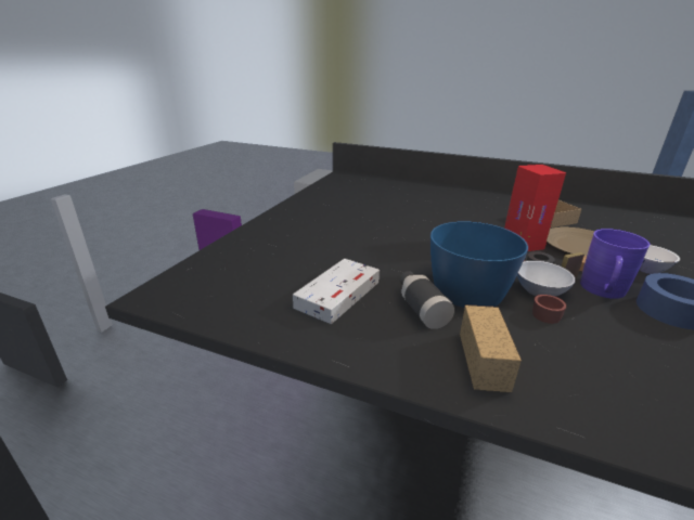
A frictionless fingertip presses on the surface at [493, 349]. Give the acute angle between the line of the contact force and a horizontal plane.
around 90°
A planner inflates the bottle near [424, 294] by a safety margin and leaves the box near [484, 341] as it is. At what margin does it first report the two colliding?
around 2.5 cm
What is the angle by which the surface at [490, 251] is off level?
around 79°
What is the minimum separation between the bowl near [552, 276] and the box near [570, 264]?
around 1.7 cm
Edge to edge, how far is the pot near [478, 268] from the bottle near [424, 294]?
around 1.8 cm
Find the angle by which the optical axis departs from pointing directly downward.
around 62°
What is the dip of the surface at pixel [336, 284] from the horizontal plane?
around 0°
